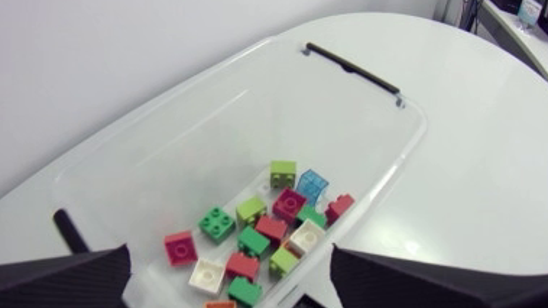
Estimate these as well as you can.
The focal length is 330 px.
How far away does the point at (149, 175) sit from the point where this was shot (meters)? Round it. 0.28
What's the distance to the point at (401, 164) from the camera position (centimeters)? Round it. 23
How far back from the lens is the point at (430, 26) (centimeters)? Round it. 77
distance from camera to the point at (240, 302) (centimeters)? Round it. 31
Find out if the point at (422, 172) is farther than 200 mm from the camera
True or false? true
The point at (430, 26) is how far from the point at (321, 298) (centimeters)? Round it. 76
